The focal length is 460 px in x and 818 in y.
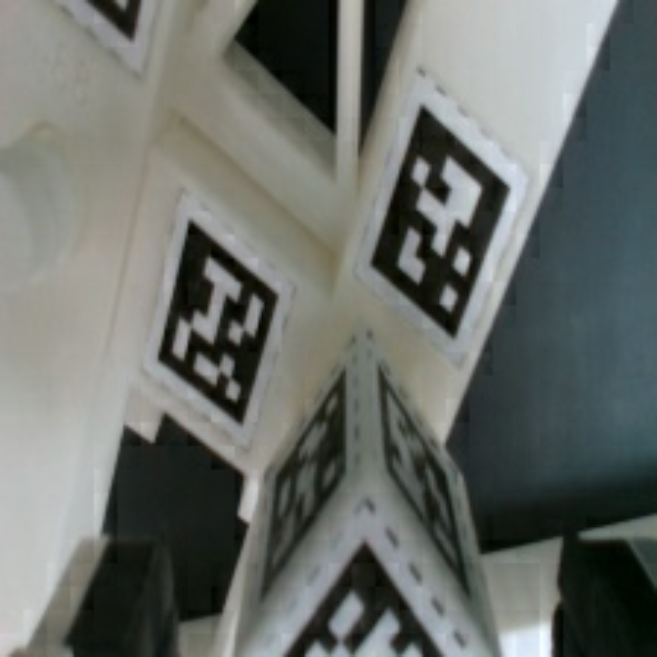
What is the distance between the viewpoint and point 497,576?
0.220 meters

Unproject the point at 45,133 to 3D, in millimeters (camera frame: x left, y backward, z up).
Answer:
(59, -95, 22)

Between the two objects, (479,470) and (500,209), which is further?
(479,470)

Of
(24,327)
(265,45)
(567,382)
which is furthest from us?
(567,382)

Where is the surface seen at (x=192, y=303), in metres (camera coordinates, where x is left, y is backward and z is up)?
(0.031, -0.103, 0.002)

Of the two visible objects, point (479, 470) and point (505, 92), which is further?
point (479, 470)

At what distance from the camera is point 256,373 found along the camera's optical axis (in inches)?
4.19

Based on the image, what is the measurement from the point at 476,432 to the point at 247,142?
148 mm

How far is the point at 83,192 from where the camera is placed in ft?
0.318

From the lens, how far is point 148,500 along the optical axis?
229mm

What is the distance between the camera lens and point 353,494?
68mm

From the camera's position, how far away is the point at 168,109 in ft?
0.325

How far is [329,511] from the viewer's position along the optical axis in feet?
0.232

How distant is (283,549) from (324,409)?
1.8 cm

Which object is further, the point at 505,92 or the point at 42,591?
the point at 42,591

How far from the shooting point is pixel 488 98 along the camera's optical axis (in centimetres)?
9.1

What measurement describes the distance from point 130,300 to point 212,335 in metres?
0.018

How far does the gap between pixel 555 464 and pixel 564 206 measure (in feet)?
0.227

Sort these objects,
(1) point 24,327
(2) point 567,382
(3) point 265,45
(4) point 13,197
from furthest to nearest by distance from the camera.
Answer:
(2) point 567,382 > (3) point 265,45 > (1) point 24,327 > (4) point 13,197

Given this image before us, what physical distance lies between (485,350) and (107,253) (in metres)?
0.156

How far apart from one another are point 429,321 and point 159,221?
59 millimetres

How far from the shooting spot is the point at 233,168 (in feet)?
0.339

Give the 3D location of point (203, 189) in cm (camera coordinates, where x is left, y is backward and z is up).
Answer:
(2.7, -9.8, 1.6)
